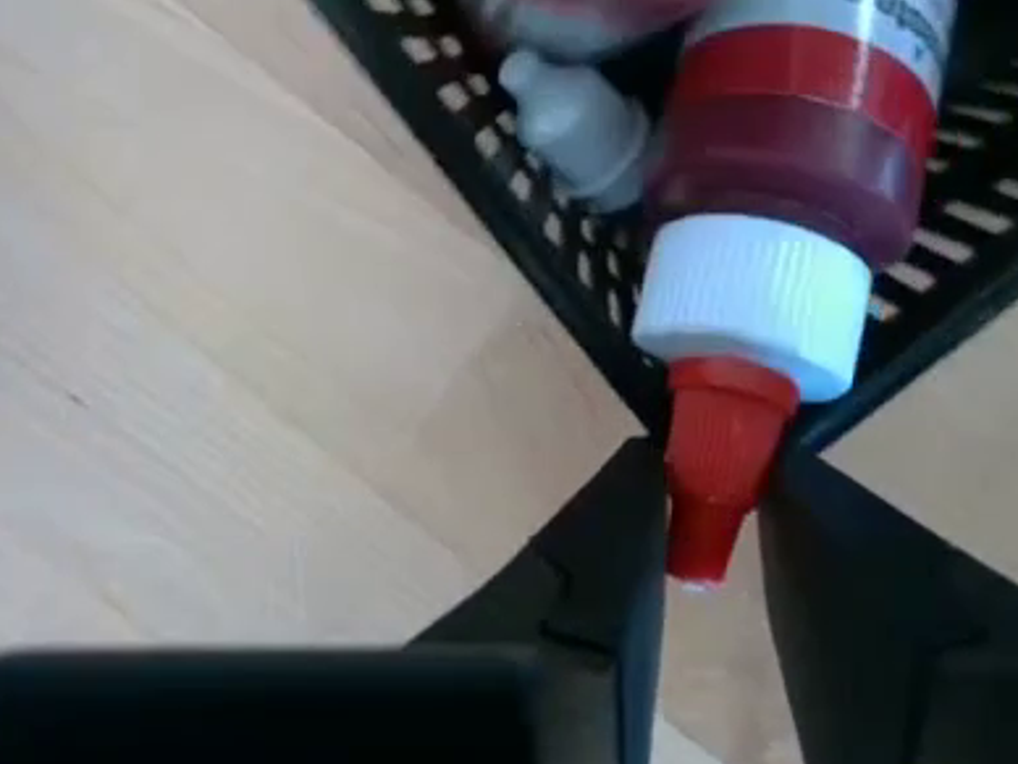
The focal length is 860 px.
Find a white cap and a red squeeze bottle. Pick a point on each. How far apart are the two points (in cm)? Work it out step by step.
White cap: at (756, 287), depth: about 9.5 cm
Red squeeze bottle: at (796, 127), depth: about 9.5 cm
Difference across the image: about 1.8 cm
Depth difference = 9.5 - 9.5 = 0.0 cm
Total distance = sqrt(difference across the image^2 + depth difference^2) = sqrt(1.8^2 + 0.0^2) = 1.8 cm
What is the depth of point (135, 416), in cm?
15.5
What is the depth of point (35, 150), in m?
0.155
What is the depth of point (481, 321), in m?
0.156
